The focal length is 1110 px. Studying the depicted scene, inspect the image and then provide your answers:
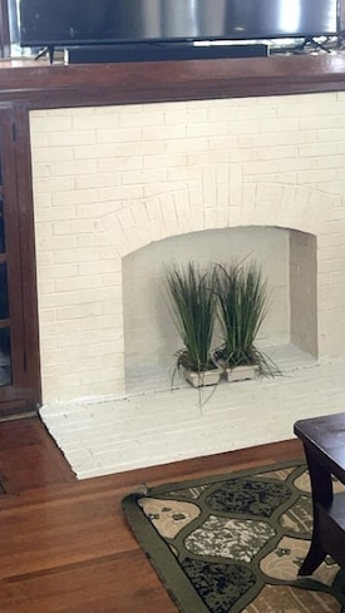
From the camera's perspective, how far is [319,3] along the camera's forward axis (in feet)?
15.5

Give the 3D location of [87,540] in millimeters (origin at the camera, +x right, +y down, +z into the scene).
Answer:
(-264, 729, 3590)

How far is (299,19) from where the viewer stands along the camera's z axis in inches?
186

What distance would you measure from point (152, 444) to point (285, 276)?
1306 millimetres

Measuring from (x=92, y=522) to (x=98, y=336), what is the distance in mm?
1119

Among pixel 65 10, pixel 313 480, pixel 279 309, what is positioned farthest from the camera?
pixel 279 309

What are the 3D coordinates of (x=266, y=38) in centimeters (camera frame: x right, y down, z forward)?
(40, -115, 468)

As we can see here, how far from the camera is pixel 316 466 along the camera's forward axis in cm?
317

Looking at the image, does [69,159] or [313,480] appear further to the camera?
[69,159]

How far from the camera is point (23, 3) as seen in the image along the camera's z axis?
14.0 feet

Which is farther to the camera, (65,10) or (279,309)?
(279,309)

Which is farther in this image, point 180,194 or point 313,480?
point 180,194

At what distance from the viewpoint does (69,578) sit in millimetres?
3370

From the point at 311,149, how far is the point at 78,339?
1.30 m

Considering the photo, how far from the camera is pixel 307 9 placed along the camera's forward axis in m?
4.73

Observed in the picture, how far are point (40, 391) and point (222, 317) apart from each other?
880mm

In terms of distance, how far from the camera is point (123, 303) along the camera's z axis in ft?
16.0

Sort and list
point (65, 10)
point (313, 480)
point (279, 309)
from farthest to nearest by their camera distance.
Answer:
1. point (279, 309)
2. point (65, 10)
3. point (313, 480)

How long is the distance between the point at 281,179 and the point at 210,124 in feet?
1.39

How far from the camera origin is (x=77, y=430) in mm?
4426

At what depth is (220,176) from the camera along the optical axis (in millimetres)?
4708

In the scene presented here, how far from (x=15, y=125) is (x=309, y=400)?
162 cm

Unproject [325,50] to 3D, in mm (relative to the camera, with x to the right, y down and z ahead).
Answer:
(682, -1142, 4857)
